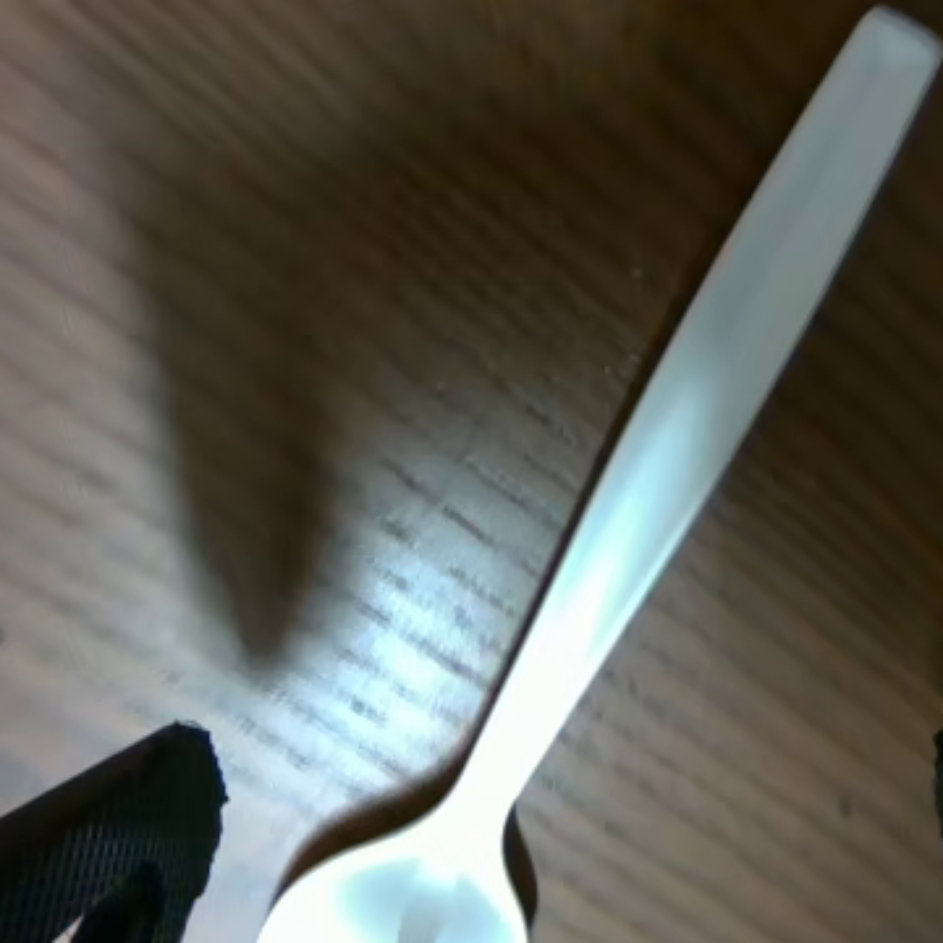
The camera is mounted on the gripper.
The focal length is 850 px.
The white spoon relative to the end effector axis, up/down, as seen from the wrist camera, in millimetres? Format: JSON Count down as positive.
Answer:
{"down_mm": 32}
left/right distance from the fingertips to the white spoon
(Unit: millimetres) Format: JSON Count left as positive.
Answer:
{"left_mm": 20}
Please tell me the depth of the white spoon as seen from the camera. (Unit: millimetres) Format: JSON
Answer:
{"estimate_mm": 118}
